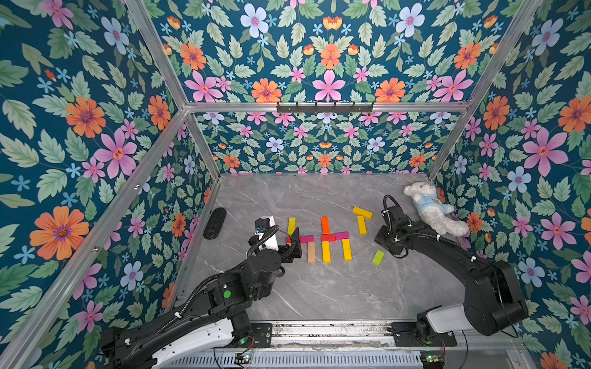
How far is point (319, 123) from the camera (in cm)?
103.0
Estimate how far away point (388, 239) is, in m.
0.763
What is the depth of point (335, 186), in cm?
118.2
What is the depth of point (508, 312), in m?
0.470
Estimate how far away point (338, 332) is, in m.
0.762
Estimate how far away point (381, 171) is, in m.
1.249
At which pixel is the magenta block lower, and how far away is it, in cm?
(341, 236), 98.2 cm
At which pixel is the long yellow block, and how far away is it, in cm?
(292, 222), 102.6 cm
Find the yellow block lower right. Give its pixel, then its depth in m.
(326, 247), 0.942 m
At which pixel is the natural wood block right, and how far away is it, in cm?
(311, 245), 95.4 cm
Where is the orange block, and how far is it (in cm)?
(325, 223), 102.1 cm
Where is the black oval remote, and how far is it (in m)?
(215, 224), 0.997 m
